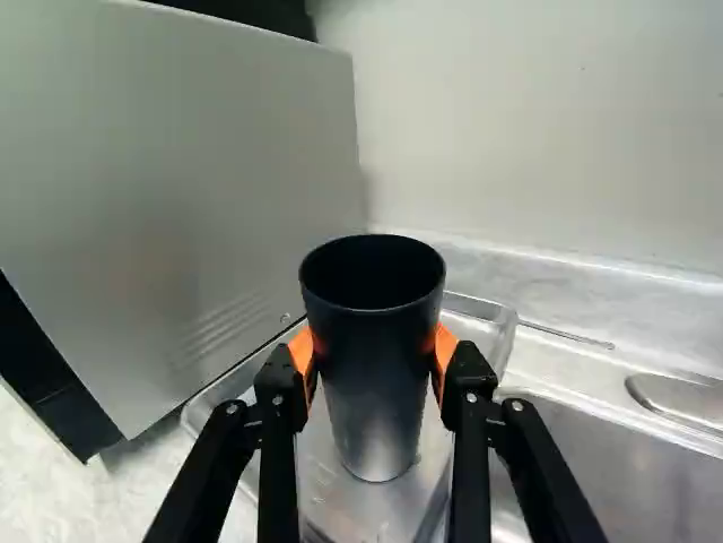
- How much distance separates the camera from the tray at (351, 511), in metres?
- 0.19 metres
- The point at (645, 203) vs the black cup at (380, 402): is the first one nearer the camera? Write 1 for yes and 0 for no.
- 0
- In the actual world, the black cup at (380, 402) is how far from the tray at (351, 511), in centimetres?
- 11 centimetres
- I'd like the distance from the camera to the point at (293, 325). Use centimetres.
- 35 centimetres
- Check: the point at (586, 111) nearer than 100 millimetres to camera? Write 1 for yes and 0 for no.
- 0
